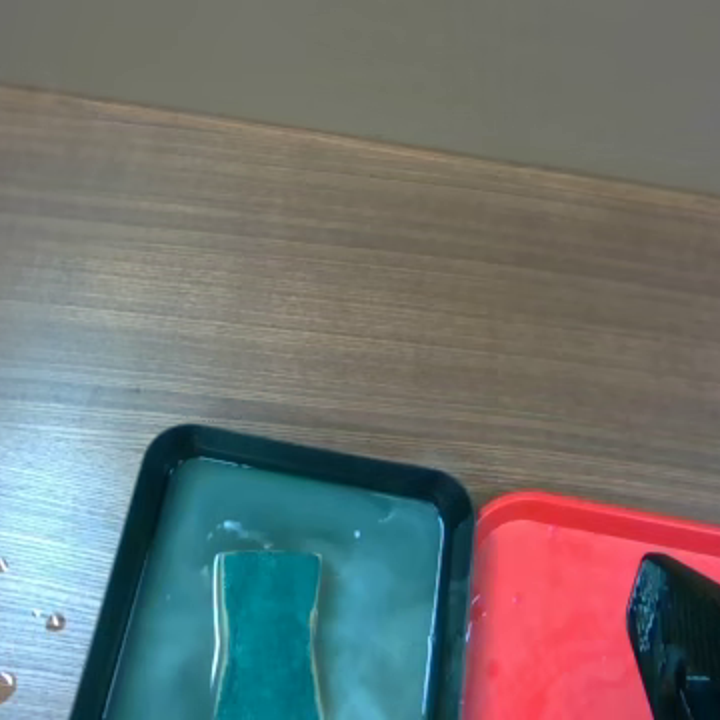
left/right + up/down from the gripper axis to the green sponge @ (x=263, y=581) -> Left 1 inch / down 7 inches
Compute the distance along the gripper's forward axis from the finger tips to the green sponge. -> Roughly 7 inches
